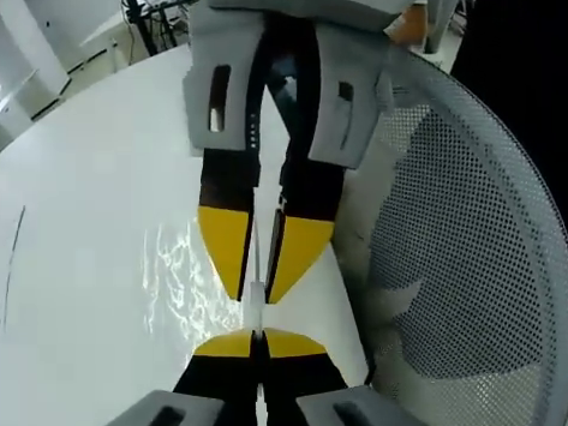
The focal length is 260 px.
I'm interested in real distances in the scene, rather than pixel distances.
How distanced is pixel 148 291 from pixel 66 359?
0.569 ft

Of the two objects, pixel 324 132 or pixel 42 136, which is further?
pixel 42 136

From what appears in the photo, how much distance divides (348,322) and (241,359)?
6.36 inches

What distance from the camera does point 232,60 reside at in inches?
3.68

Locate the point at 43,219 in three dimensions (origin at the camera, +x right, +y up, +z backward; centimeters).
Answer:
(-44.2, -1.3, -31.5)

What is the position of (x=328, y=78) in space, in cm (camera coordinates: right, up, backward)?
(2.0, 5.7, -9.7)

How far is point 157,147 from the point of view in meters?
0.36

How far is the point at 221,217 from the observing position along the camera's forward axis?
0.12 meters

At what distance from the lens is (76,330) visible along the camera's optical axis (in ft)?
0.72

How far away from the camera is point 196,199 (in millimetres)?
300

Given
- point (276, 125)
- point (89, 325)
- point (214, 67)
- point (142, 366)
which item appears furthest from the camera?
point (276, 125)

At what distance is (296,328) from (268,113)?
0.975 ft

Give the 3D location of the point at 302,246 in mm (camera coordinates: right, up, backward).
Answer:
(9, -17, -125)

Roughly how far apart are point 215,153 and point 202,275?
0.18 meters

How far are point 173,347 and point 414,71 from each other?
1.135 feet

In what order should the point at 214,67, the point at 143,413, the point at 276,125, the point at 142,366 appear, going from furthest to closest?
the point at 276,125 > the point at 142,366 > the point at 214,67 > the point at 143,413

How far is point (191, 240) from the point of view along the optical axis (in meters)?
0.27

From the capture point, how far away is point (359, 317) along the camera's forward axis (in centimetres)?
22.8

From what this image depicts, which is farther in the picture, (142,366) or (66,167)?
(66,167)

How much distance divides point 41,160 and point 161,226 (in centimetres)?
49.9

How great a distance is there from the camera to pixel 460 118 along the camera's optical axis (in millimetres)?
154

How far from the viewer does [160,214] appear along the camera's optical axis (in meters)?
0.29

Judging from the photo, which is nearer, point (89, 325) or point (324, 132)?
point (324, 132)
